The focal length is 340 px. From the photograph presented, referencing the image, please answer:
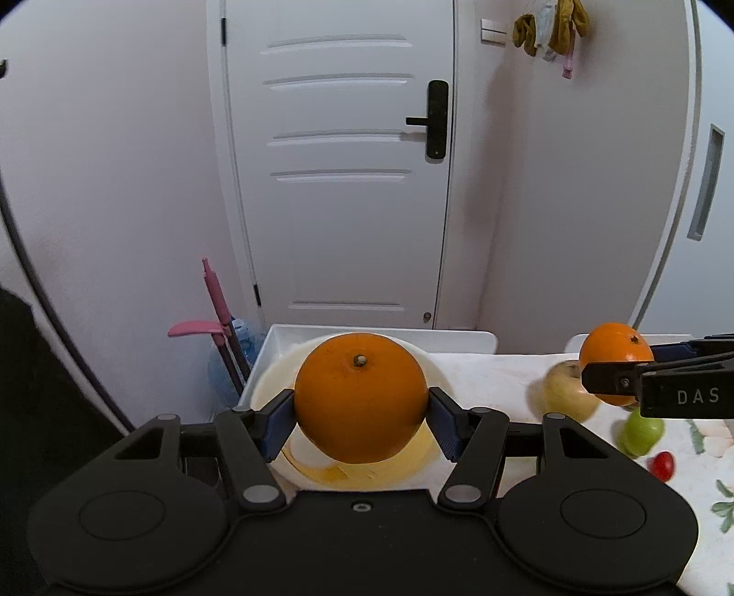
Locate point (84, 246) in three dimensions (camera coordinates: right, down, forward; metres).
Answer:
(-0.574, -0.148, 0.521)

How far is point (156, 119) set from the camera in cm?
68.3

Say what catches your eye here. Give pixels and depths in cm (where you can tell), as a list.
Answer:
- yellowish apple [566,390]: 29.5 cm
- green fruit [640,433]: 25.5 cm
- cream plate [275,390]

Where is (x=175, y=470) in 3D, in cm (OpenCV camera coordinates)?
(-4.2, 3.4, 6.3)

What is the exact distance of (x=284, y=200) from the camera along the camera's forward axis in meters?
1.192

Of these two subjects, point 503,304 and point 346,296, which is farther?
point 346,296

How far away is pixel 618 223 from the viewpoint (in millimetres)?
475

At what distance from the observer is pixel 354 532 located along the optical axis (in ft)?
0.168

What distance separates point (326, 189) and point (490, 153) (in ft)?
1.960

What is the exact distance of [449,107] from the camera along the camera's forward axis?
3.127ft

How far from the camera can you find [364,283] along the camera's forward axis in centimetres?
139.2

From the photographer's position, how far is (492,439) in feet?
0.270

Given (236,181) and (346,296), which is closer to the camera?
(236,181)

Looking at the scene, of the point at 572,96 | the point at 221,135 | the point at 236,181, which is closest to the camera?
the point at 572,96

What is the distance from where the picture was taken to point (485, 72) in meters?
0.861

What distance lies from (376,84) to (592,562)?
47.19 inches

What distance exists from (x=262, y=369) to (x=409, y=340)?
173 mm

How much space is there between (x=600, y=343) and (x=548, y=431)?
0.135m
